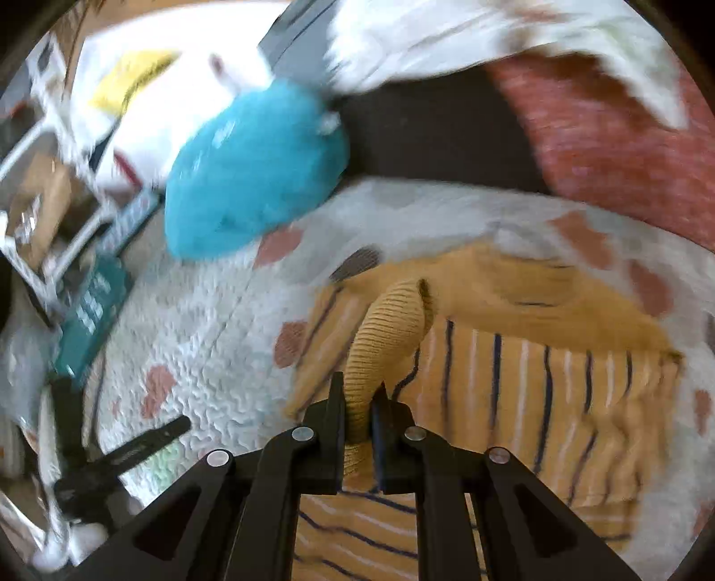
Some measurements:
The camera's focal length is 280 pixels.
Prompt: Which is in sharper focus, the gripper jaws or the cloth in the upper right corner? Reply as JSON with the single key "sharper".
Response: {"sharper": "gripper jaws"}

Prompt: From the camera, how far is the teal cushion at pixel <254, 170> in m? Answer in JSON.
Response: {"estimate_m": 0.353}

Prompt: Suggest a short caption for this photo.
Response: Gripper pinching a striped yellow garment

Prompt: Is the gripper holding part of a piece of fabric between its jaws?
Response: Yes, it is pinching it

